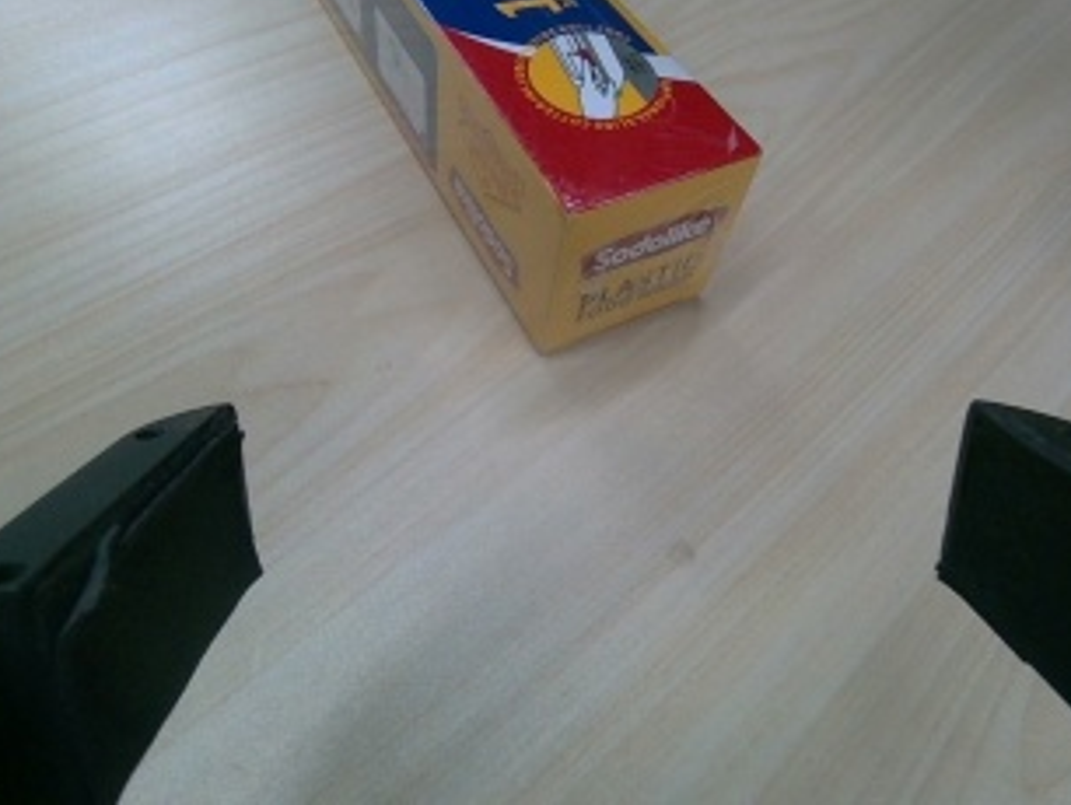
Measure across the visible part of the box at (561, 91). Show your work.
Physical size ~ 7.2 cm
Edge pixels: (429, 174), (652, 36)
Size in the image = sqrt((652 - 429)**2 + (174 - 36)**2) = 262 px
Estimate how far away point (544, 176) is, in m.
0.162
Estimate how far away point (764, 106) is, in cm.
26.6
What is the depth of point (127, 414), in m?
0.179
